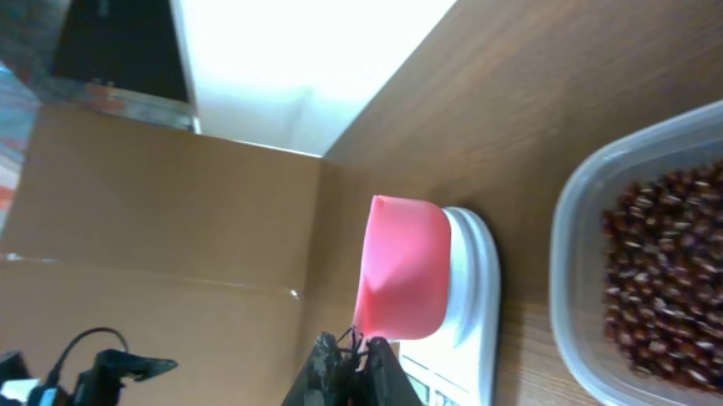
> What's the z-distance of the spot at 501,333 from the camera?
13.4 in.
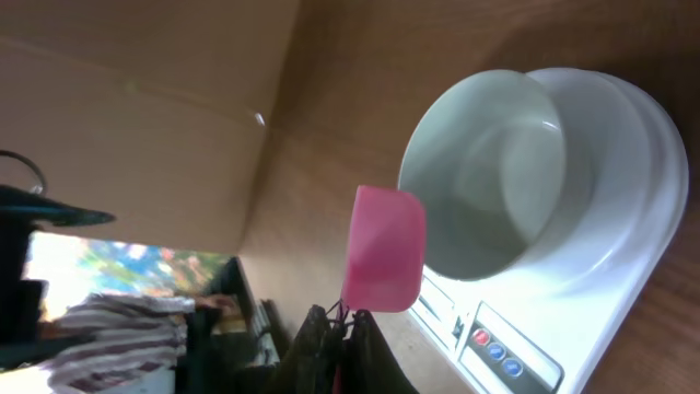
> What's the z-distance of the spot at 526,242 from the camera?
8.2 in.
